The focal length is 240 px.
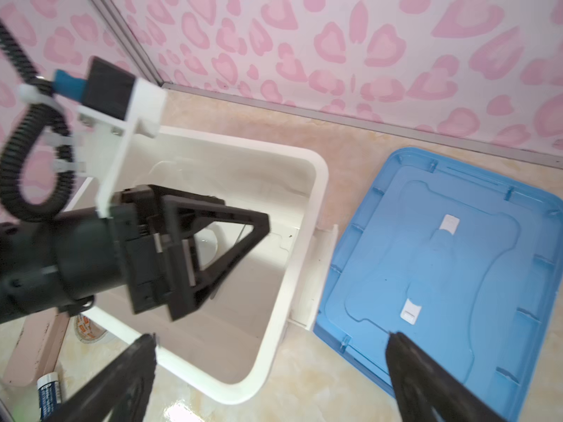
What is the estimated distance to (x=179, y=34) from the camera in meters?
0.536

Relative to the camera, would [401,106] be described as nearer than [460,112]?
No

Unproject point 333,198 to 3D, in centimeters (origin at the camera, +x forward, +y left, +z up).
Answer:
(42.6, -9.1, 2.0)

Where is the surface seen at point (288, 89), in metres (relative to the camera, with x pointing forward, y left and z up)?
(0.532, -0.014, 0.254)

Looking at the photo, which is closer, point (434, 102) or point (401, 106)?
point (434, 102)

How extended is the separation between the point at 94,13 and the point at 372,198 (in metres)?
0.749

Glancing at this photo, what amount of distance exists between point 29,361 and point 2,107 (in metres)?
0.473

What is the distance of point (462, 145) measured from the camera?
437 mm

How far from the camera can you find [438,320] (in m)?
0.321

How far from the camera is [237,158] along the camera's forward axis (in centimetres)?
31.5

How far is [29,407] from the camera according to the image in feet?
1.228

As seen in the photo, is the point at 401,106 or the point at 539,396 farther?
the point at 401,106

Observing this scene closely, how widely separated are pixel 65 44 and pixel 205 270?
2.293ft

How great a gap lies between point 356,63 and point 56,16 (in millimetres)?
643

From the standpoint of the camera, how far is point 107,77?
141mm

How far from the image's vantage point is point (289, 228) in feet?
1.361

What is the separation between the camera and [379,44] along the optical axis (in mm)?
381

